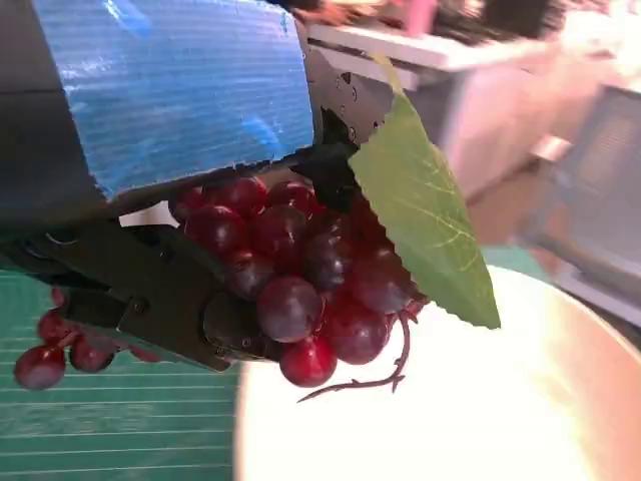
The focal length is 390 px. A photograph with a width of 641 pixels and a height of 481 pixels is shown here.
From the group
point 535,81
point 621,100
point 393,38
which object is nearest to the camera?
point 621,100

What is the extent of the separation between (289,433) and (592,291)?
171.2cm

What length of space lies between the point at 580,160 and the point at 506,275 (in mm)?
781

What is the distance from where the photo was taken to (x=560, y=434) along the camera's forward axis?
25.7 centimetres

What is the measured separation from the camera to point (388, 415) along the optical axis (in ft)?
0.878

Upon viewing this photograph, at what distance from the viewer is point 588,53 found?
2.111 metres

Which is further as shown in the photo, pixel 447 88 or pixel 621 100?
pixel 447 88

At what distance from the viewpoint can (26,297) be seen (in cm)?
33.2

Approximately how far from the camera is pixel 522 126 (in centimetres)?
205.1

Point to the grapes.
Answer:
(301, 265)

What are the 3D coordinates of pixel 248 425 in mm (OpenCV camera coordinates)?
(-33, 86, 185)

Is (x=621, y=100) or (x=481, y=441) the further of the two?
(x=621, y=100)

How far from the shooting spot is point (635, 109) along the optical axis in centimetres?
78.9

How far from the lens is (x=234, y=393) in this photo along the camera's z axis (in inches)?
10.98

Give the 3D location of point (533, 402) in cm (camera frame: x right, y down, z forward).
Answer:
(15.1, 11.2, 27.4)

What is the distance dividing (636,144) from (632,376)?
80.6 cm

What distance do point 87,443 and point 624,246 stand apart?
111.1 cm

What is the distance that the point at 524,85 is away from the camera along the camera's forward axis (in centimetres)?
183.7
